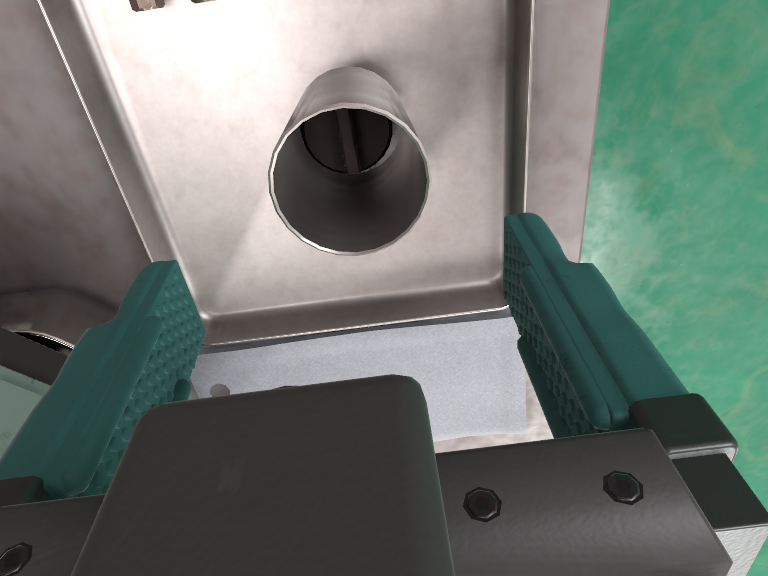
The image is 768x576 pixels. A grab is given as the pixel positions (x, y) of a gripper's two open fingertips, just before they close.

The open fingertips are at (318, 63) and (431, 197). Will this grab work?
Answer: Yes

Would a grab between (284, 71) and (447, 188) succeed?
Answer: Yes

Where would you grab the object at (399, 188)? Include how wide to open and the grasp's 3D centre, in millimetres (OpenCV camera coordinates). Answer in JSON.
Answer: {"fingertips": [[252, 155], [447, 164]], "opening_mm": 90, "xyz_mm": [-15, -59, 240]}

